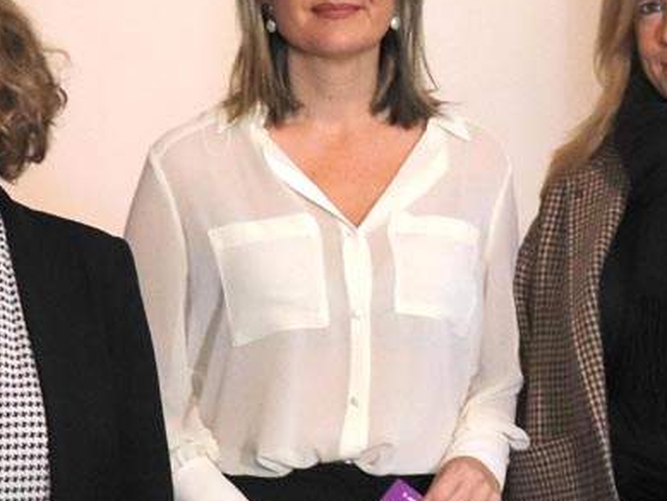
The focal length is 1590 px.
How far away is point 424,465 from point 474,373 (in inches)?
6.8

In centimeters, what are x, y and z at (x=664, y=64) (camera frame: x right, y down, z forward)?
(46, -26, 222)

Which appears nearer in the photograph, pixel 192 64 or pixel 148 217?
pixel 148 217

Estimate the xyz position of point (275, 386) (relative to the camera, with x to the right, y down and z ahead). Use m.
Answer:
(-0.08, 0.18, 2.05)

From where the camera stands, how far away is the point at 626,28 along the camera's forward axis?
7.55ft

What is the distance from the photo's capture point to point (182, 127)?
2168 mm

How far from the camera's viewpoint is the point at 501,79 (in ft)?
17.3

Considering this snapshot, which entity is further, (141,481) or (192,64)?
(192,64)

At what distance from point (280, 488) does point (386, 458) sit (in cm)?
14

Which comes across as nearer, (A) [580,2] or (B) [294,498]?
(B) [294,498]

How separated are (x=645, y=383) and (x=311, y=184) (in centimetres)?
53

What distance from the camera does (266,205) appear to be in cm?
209

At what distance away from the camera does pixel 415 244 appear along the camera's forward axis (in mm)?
2104

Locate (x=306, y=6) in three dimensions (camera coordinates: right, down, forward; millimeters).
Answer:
(-36, -322, 2109)

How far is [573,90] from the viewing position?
5.29 meters

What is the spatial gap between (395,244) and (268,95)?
0.28 meters

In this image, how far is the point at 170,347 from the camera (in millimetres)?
2097

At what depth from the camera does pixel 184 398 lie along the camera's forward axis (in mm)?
2108

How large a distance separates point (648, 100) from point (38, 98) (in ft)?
2.89

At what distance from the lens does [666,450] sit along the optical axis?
214 centimetres

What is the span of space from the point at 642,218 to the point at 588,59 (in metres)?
3.10
